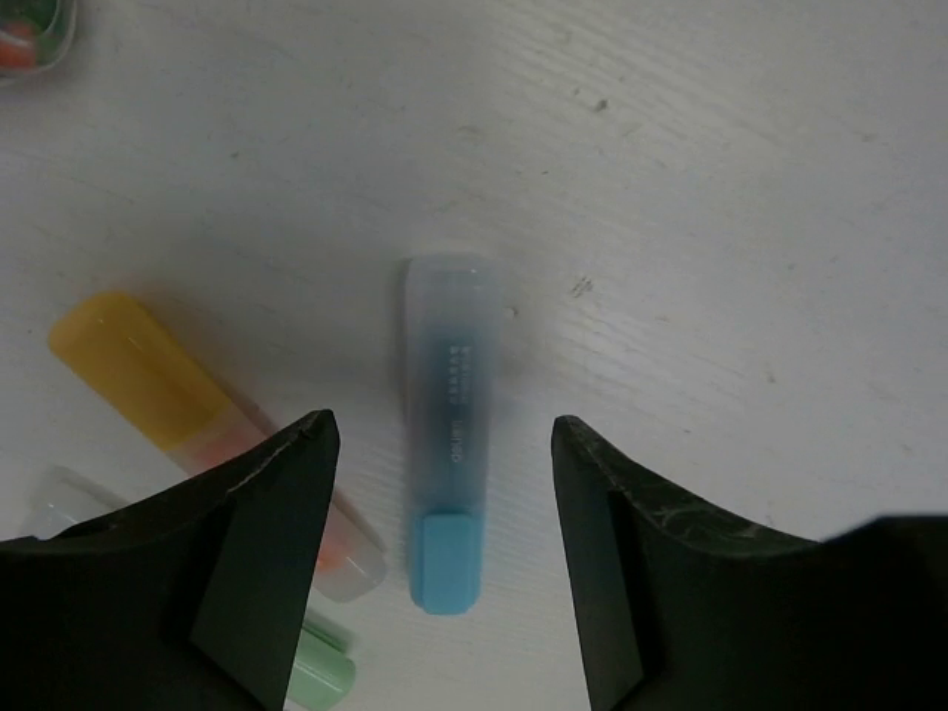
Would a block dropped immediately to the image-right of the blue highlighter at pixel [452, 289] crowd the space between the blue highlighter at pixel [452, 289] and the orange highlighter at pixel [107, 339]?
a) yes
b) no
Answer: b) no
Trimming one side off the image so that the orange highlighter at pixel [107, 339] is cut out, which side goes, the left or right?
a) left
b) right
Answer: a) left
